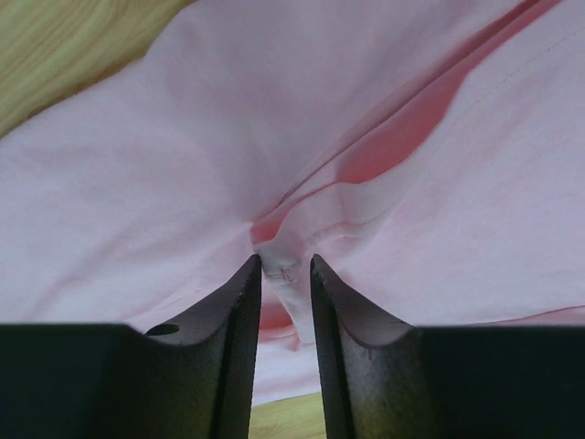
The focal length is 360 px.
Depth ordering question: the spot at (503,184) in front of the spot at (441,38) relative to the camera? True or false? false
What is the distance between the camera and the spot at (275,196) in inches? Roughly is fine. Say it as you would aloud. six inches
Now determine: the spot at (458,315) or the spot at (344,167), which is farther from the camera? the spot at (458,315)
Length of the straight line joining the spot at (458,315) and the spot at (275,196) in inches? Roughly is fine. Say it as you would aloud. five inches
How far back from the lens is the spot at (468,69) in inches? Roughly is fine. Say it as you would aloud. five inches
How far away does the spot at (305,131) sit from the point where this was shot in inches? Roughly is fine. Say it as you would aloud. five inches
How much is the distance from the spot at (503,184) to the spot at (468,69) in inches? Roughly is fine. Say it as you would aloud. two inches
